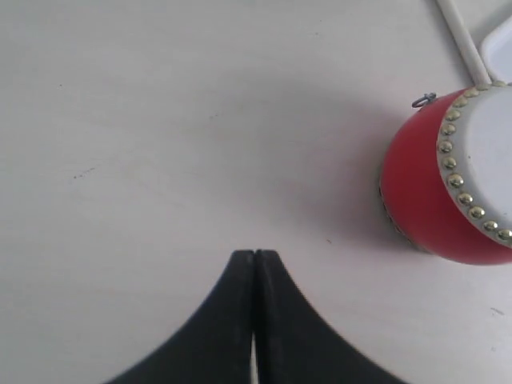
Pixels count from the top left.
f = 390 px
Only counting the approach direction, the drum at pixel <446, 180> is forward of the fingertip plane by 14.8 cm.
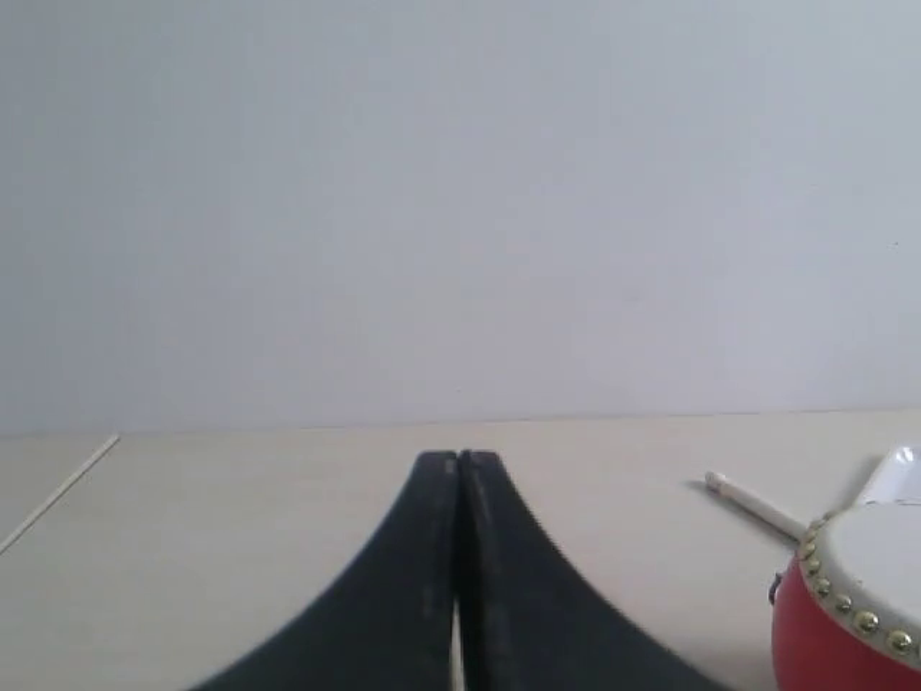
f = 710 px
Only counting the approach direction, the drum at pixel <845, 634> is forward of the fingertip plane by 12.8 cm.
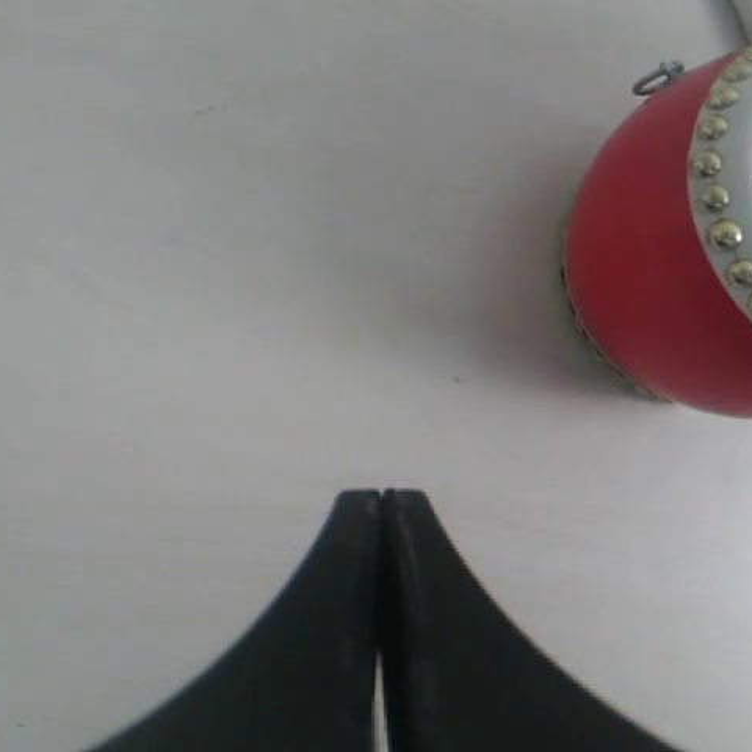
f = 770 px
Only counting the approach direction, the drum at pixel <723, 270> is forward of the fingertip plane by 13.6 cm.
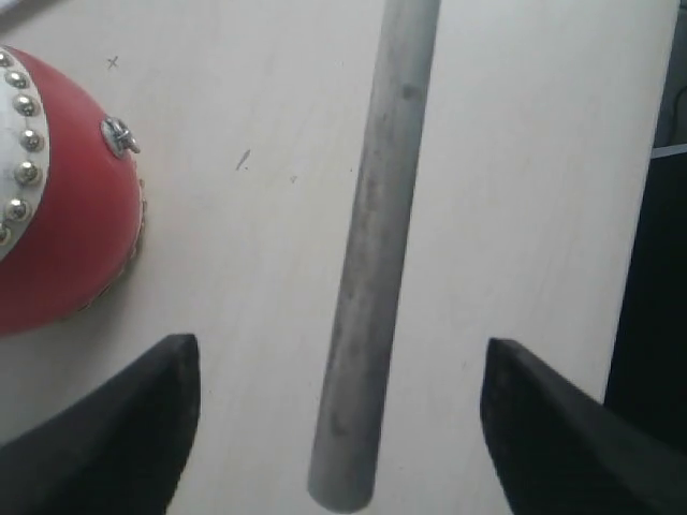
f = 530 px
Only counting the approach direction, the drum at pixel <70, 190> is forward of the fingertip plane by 11.3 cm.
